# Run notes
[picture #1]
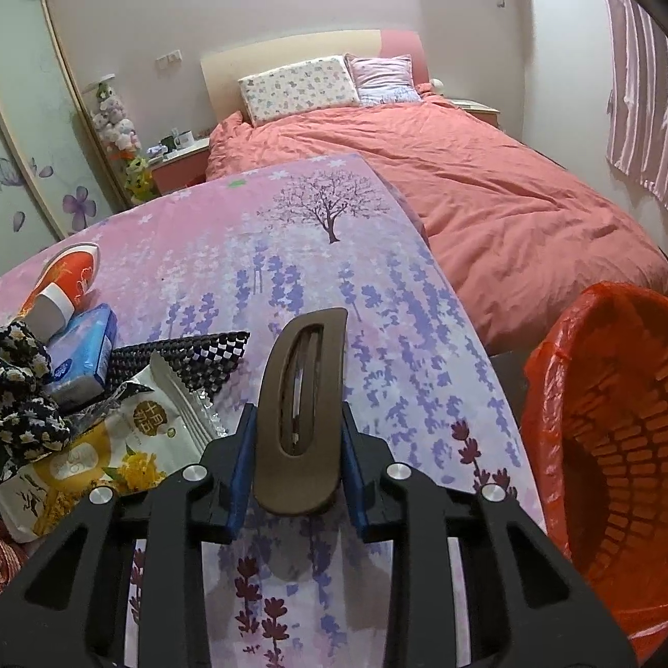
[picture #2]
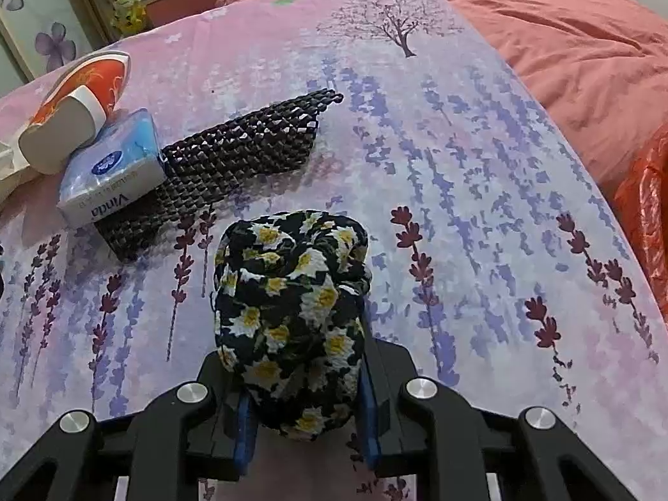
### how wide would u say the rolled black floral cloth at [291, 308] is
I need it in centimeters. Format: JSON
{"result_cm": 3.4}

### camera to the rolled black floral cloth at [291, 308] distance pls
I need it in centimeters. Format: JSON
{"result_cm": 8.0}

